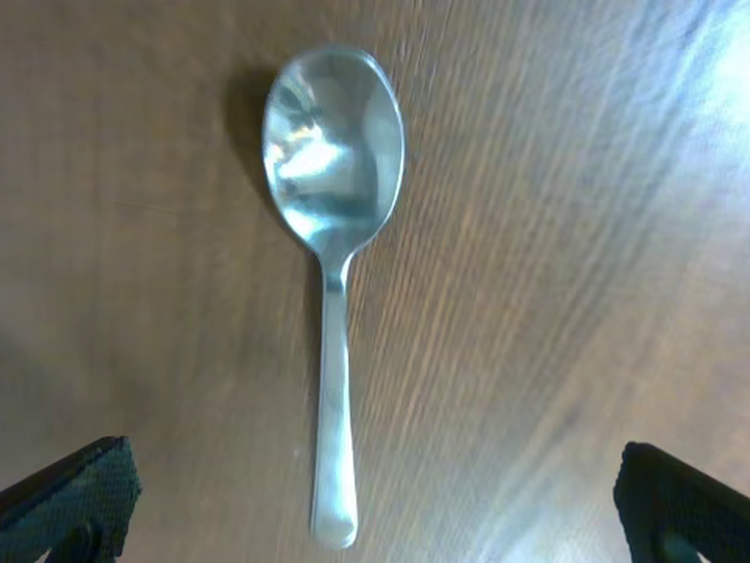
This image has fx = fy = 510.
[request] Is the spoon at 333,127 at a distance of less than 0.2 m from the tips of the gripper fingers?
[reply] Yes.
